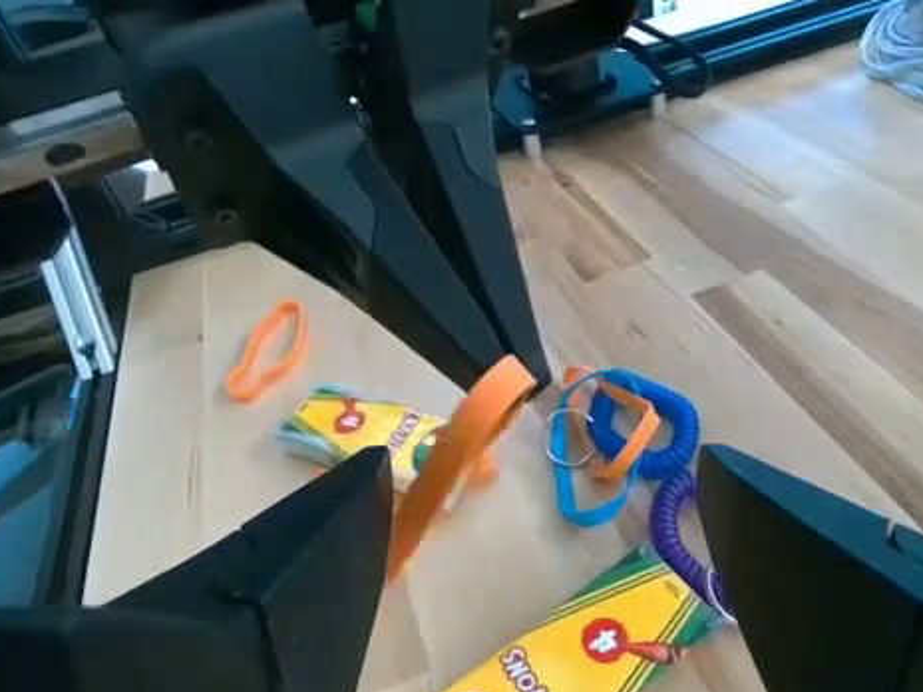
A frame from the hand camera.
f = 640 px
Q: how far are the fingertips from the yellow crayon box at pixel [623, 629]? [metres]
roughly 0.129 m
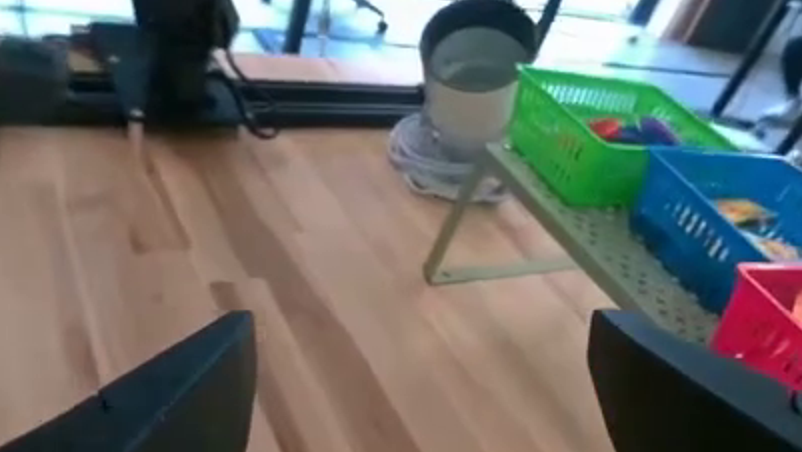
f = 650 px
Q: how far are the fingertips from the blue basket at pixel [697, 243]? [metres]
roughly 0.337 m
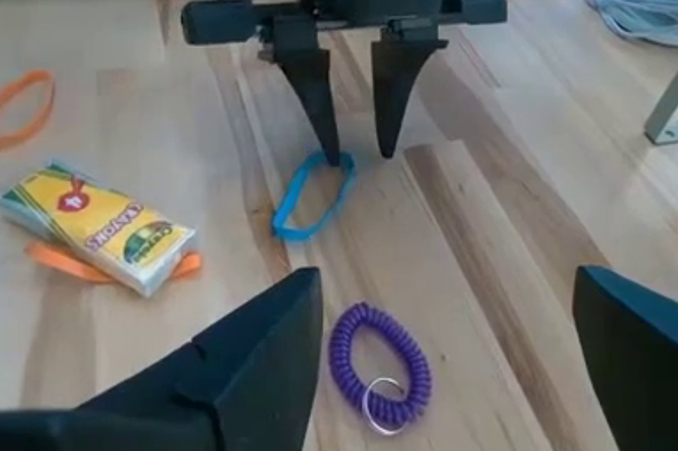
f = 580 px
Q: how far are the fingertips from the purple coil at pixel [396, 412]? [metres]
roughly 0.165 m
